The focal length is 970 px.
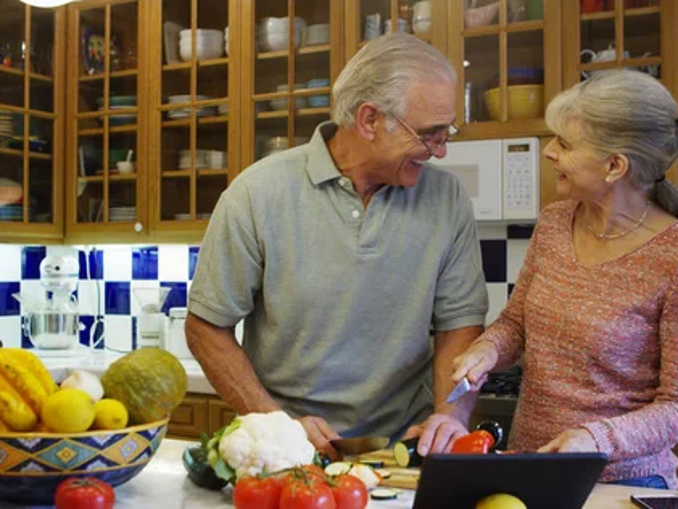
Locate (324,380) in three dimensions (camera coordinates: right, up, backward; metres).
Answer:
(-0.03, -0.25, -1.92)

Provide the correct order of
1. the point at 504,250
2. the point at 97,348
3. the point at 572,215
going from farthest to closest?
the point at 97,348 > the point at 504,250 > the point at 572,215

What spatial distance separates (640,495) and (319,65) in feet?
8.05

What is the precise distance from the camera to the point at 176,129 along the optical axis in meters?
3.87

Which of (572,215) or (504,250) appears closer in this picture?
(572,215)

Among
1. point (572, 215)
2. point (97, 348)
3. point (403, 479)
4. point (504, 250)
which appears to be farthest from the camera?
point (97, 348)

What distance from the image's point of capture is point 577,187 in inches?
69.9

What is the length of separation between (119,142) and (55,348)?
88cm

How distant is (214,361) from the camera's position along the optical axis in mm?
1936

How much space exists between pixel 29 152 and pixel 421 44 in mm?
2414

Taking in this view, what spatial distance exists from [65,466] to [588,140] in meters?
1.04

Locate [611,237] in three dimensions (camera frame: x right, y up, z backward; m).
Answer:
(0.49, 0.03, -1.76)

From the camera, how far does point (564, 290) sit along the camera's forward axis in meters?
1.75

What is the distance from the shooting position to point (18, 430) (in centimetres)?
133

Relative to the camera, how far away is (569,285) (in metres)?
1.75

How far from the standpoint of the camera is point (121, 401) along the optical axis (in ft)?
4.61

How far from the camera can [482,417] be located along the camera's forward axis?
9.83 feet

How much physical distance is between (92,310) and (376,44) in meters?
2.79

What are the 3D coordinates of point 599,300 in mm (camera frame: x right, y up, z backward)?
(451, -79, -1690)

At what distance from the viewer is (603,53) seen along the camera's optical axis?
3.15 meters

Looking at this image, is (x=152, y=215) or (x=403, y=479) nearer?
(x=403, y=479)

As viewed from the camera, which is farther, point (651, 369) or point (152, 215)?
point (152, 215)

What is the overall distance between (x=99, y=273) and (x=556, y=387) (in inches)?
119
